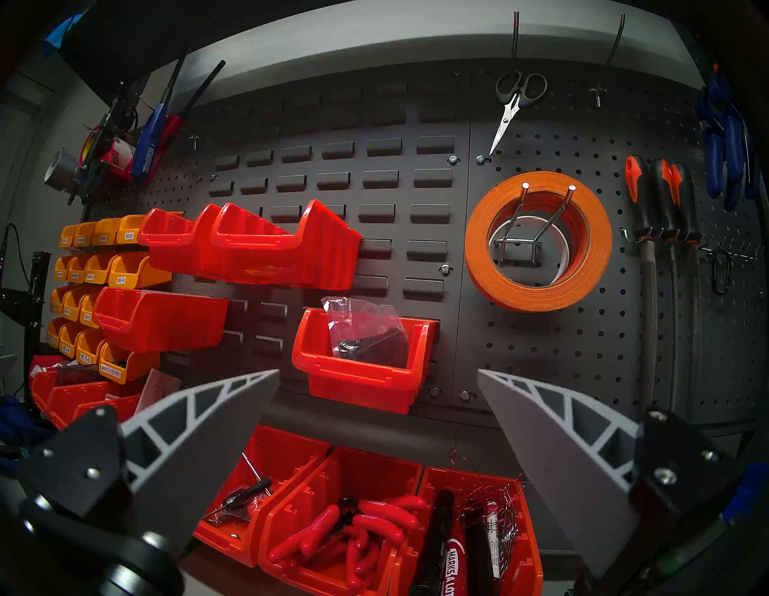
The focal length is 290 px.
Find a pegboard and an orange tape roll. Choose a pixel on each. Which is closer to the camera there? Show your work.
Pegboard: at (407, 117), depth ≈ 40.9 cm
Orange tape roll: at (586, 220), depth ≈ 21.3 cm
Comparison: 21.3 < 40.9
Answer: orange tape roll
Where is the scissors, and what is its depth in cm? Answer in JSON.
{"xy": [516, 100], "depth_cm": 31.6}
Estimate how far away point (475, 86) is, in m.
0.387
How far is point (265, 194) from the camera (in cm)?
45.9
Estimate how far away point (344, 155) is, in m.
0.427
